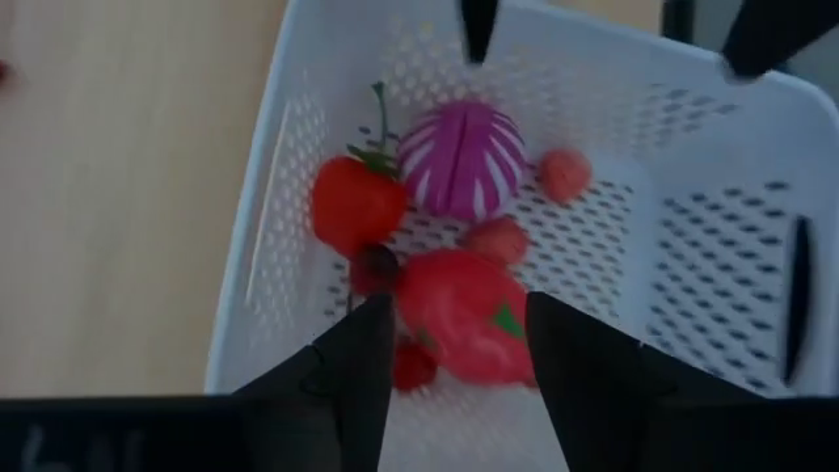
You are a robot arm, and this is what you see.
Which side of the jaws is the small strawberry at x=374, y=264 on in the picture, left or right? Answer: left
As seen in this image, should the gripper go down or up to get clear of the red berry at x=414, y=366? Answer: up
To place the red berry at the small strawberry at x=374, y=264, would a person move it down or up in the picture? Answer: up
Hey, can you tell whether the gripper is left or right of the red berry in this picture? Answer: right
